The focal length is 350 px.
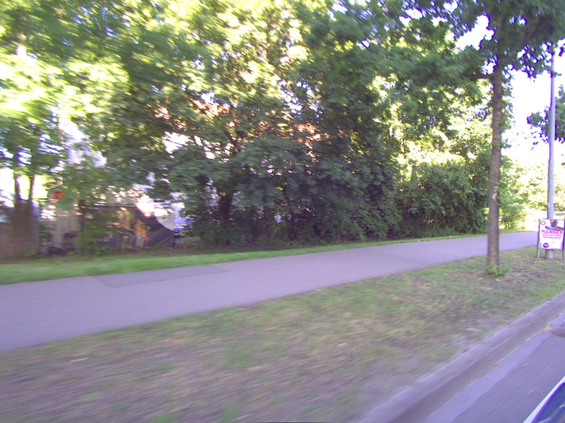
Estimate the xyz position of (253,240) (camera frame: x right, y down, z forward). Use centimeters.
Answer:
(-150, 147, 1835)

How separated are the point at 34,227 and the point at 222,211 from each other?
685cm

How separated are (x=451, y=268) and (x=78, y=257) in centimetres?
1163

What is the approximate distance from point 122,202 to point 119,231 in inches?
112

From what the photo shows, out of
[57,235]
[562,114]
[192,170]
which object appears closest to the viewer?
[192,170]

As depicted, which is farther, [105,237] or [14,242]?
[105,237]

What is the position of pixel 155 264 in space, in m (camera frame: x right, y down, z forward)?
(-2.68, 1.08, 7.50)

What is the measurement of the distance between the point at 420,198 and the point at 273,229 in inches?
348

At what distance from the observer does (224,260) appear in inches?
329

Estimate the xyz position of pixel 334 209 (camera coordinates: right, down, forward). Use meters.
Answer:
(2.22, -0.07, 14.78)

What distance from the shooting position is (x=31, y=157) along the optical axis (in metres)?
8.94

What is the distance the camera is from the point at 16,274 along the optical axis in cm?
622

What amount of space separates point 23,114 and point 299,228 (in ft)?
41.4

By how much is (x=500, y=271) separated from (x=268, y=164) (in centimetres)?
619

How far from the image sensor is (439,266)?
821cm

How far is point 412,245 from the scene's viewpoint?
1213 centimetres

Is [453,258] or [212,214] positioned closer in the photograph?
[453,258]

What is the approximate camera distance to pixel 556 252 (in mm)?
11203

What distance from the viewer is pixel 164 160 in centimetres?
985

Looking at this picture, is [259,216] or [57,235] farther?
[259,216]

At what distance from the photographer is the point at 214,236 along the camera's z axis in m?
15.2

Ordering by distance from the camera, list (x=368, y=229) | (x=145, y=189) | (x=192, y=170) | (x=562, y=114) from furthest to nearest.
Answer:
(x=368, y=229) > (x=562, y=114) > (x=145, y=189) > (x=192, y=170)

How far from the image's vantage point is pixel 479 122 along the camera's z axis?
1831 cm
